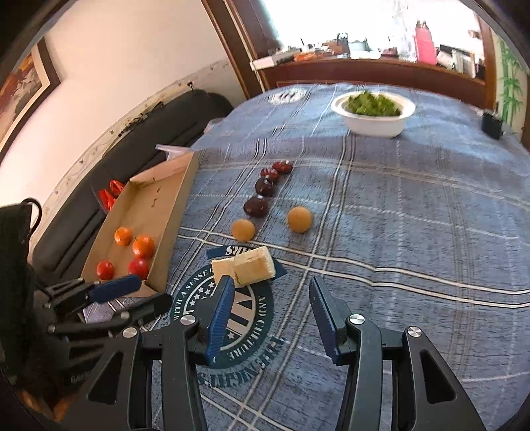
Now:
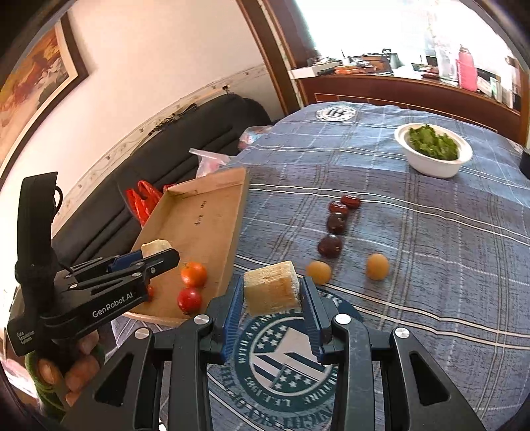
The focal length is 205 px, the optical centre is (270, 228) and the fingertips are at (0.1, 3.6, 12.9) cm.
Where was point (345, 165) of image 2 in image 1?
[284, 138]
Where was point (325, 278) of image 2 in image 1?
[249, 236]
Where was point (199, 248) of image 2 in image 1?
[151, 226]
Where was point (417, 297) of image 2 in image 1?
[345, 247]
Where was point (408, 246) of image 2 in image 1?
[337, 200]
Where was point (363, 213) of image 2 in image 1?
[294, 176]
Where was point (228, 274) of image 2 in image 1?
[168, 241]
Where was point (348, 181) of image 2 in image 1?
[285, 151]
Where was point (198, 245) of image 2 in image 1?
[150, 224]
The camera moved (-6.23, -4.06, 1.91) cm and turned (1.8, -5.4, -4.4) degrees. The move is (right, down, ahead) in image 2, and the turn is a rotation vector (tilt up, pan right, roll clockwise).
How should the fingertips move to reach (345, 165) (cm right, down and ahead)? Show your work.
Match in image 1: (284, 138)
Lens distortion: too large to triangulate
Depth by eye ≈ 31.6 cm
Right of the camera ≈ 12.7 cm
Down from the camera ≈ -10.5 cm
Offset = (right, down, depth) − fingertips = (12.7, -10.5, 31.6) − (0.1, 3.6, 12.9) = (12.6, -14.1, 18.7) cm
Would the fingertips close on that exact spot? no
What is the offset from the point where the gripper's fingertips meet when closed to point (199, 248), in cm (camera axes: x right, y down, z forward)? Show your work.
Match in image 1: (151, 226)
Lens distortion: too large to triangulate
Depth by eye ≈ 31.3 cm
Right of the camera ≈ -11.3 cm
Down from the camera ≈ 3.3 cm
Offset = (right, down, depth) − fingertips = (-11.3, 3.3, 31.3) − (0.1, 3.6, 12.9) = (-11.4, -0.3, 18.4) cm
Would the fingertips close on that exact spot? no
